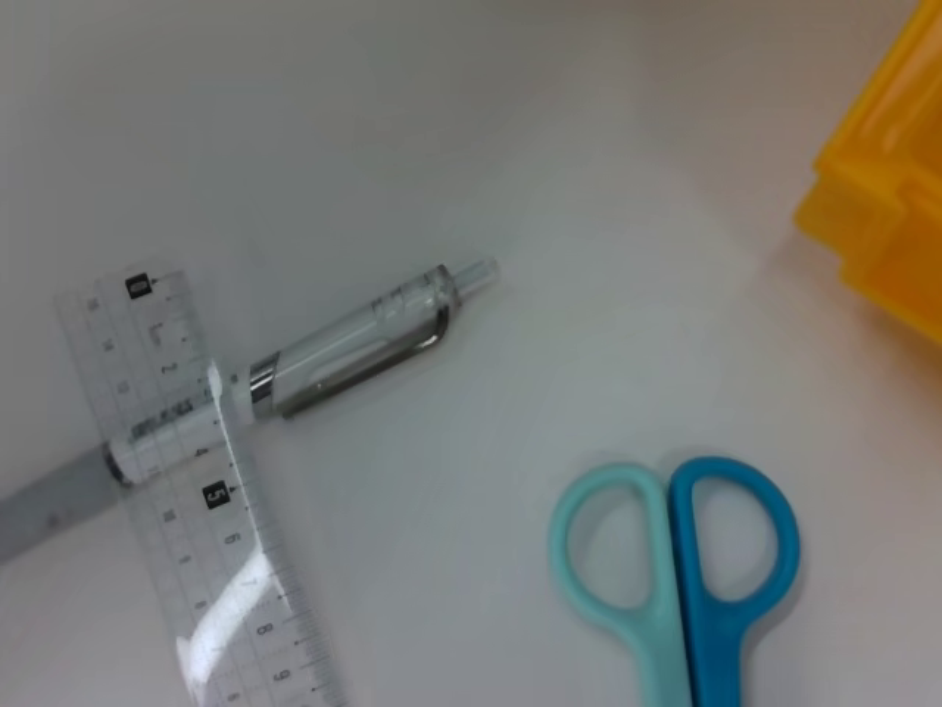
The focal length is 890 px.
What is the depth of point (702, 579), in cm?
18.6
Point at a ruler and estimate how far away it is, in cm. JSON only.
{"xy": [246, 632], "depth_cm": 19.1}
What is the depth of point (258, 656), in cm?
19.0
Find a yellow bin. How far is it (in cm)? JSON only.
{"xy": [872, 206], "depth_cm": 15.2}
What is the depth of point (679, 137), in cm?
22.1
